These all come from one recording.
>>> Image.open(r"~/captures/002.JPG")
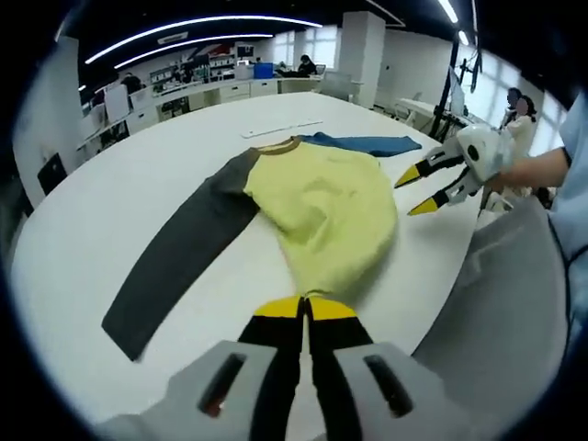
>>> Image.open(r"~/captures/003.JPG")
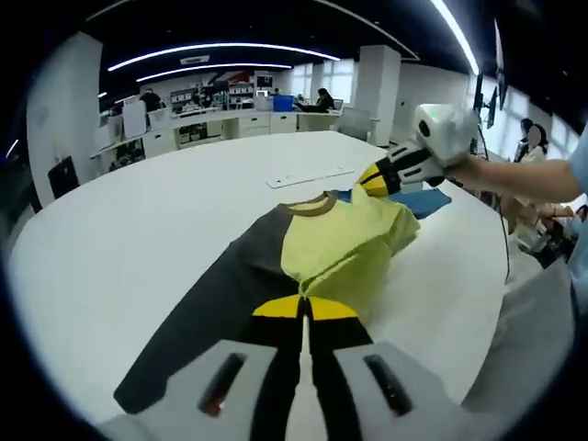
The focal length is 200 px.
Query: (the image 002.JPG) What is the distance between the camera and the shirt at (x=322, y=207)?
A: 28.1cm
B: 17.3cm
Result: A
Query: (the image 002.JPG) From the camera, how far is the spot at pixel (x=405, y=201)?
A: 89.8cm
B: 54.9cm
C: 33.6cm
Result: C
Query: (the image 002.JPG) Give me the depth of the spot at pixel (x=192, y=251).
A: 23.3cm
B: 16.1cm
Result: A
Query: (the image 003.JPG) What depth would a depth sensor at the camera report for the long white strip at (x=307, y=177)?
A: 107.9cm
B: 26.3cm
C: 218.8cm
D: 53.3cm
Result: D
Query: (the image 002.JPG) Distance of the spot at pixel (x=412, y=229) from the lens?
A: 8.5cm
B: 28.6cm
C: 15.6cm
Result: B
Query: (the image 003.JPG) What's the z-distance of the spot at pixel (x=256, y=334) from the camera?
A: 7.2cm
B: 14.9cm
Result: A
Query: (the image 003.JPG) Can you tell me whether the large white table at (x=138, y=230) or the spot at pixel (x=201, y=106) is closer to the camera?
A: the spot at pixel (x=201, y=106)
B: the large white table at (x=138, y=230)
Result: B
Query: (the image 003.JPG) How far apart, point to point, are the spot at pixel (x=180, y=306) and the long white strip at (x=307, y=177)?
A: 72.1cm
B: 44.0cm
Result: B
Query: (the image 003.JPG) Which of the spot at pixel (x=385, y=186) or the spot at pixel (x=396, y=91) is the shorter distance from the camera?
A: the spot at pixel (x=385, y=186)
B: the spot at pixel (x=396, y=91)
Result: A
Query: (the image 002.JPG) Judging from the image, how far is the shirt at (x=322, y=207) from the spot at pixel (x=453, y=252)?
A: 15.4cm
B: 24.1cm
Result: B
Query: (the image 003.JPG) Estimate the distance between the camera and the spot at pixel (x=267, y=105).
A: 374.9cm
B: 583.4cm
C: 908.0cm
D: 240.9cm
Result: D
